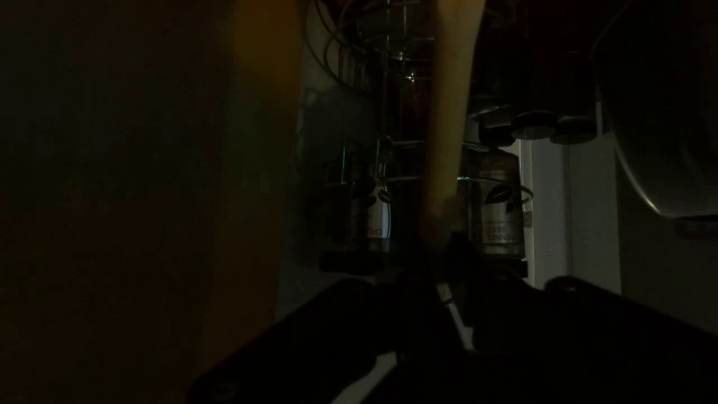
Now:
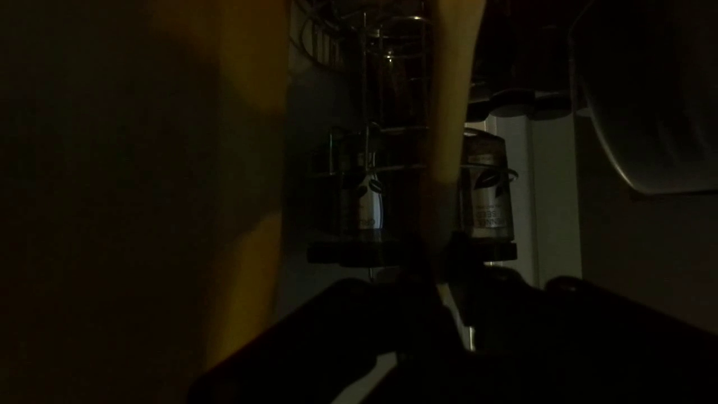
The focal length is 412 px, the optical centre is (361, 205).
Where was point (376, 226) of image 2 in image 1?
[383, 236]
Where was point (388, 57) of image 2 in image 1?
[410, 78]
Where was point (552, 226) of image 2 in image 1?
[589, 260]
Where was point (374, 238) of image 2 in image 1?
[383, 248]
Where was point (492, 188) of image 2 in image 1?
[503, 204]
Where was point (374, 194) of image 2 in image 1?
[384, 204]
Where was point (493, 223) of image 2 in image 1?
[503, 239]
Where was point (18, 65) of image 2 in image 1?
[47, 59]
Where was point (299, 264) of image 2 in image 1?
[313, 274]
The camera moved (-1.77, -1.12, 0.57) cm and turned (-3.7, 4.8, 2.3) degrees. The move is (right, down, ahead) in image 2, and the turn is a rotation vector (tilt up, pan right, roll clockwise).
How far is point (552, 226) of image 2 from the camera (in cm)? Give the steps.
Match in image 1: (589, 260)
Lens distortion: small
Corrected for the turn = (589, 260) rotated by (3.7, -4.8, -2.3) degrees = (546, 223)
Shift in x = 546 - 552 = -6 px, too small to triangulate
Depth by eye: about 143.4 cm
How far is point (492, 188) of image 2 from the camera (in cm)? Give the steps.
Match in image 1: (503, 204)
Lens distortion: small
Corrected for the turn = (503, 204) rotated by (3.7, -4.8, -2.3) degrees = (465, 173)
Shift in x = 465 - 492 = -27 px
Pixels from centre = 465 - 361 = 104 px
Depth = (focal length * move right - pixels from centre * move ahead) / shift = (412 * (-1.77) - 104 * 0.57) / (-27) = (-729.24 - 59.28) / (-27) = -788.52 / (-27) = 29.2 cm
